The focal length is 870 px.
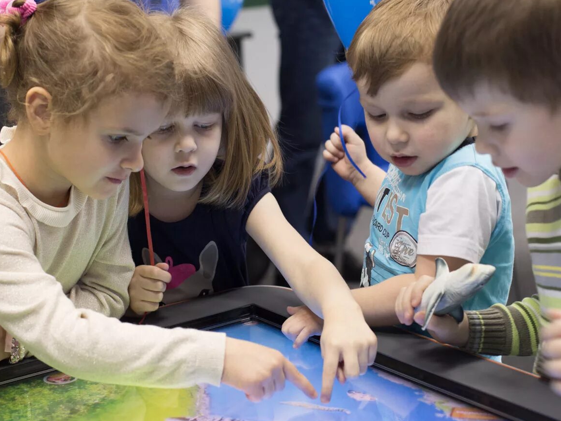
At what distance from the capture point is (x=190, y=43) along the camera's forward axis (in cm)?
118

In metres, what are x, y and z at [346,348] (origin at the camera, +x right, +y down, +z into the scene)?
(0.07, 0.15, 0.91)

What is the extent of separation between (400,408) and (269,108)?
14.3ft

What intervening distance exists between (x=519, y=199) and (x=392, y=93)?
1.66 metres

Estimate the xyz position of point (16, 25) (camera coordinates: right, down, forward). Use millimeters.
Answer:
(-307, -215, 1019)

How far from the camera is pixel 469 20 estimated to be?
77 cm

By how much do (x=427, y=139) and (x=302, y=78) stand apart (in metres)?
1.69

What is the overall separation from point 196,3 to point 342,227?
3.20 ft

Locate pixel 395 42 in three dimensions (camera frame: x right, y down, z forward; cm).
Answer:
(14, -21, 106)

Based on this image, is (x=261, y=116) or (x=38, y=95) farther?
(x=261, y=116)

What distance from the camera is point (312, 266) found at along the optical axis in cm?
109

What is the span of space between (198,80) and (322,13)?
60.3 inches

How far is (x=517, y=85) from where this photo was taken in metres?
0.77

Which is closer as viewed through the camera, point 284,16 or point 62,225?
point 62,225

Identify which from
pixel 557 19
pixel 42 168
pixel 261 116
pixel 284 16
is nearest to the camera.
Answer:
pixel 557 19

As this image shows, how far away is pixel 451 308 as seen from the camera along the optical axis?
0.93 meters

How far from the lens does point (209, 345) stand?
0.86 m

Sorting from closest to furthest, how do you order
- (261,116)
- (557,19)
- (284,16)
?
1. (557,19)
2. (261,116)
3. (284,16)

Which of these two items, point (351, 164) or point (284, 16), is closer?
point (351, 164)

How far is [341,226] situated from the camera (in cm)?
252

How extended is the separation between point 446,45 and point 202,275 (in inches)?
24.6

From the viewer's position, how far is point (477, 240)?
3.44 ft

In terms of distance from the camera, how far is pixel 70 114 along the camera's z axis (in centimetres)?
96
